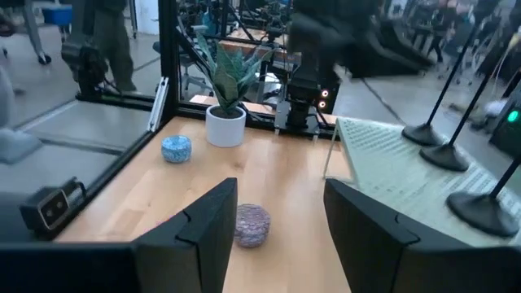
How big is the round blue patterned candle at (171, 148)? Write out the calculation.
True size ≈ 5.8 cm
Edges: (161, 148), (190, 148)
Size in the image = 190 − 161 = 29 px
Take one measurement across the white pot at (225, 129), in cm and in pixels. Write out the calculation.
True size ≈ 9.3 cm
Edges: (205, 125), (244, 128)
Size in the image = √((244 − 205)² + (128 − 125)²) = 39 px
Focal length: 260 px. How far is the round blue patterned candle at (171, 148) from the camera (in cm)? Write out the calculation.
Depth = focal length × true size ÷ size in the image = 260 × 5.8 ÷ 29 = 52.0 cm
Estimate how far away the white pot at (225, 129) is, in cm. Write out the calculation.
Depth = focal length × true size ÷ size in the image = 260 × 9.3 ÷ 39 = 62.0 cm
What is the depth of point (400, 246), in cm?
5.8
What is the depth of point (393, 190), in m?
0.330
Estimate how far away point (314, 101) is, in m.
0.708
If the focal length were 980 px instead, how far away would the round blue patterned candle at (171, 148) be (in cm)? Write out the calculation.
Depth = focal length × true size ÷ size in the image = 980 × 5.8 ÷ 29 = 196.0 cm
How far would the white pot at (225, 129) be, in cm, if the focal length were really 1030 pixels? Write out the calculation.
Depth = focal length × true size ÷ size in the image = 1030 × 9.3 ÷ 39 = 245.6 cm
